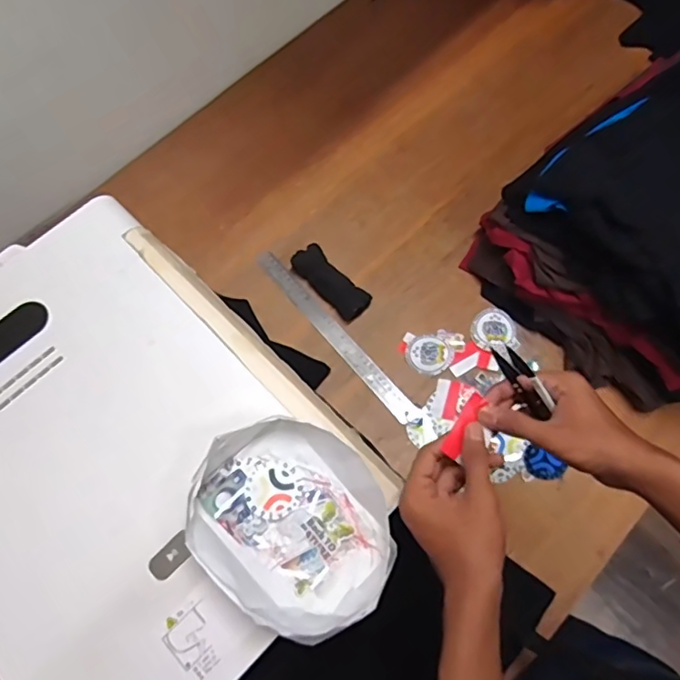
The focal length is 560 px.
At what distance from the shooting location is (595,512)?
68.9 cm

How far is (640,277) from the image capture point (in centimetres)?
63.2

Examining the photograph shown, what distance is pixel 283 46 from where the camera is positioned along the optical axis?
1.107 metres

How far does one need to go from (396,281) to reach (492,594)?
491mm

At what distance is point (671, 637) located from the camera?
131.9 cm

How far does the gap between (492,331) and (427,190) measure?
25.7cm

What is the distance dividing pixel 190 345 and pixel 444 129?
1.895ft

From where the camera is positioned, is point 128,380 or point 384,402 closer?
point 128,380

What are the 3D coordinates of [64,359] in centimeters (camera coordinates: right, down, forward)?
(-29.9, 2.1, 60.7)

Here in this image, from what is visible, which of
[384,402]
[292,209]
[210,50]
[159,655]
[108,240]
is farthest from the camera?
[210,50]

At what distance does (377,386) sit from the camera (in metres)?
0.766

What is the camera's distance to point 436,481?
1.614 ft

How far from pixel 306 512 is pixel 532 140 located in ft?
2.293

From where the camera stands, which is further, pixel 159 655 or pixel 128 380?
pixel 128 380

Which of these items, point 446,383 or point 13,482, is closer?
point 13,482

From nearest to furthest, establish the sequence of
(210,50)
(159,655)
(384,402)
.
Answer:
(159,655), (384,402), (210,50)

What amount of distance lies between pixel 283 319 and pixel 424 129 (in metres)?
0.406

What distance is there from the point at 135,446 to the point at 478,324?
0.476m

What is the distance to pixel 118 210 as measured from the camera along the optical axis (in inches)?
26.71

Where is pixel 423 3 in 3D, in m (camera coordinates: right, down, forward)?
(0.152, -0.613, 1.019)

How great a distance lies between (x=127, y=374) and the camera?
60.0 centimetres

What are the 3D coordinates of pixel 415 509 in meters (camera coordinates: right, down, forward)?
(0.061, 0.138, 0.455)

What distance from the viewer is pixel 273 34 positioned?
1096 mm
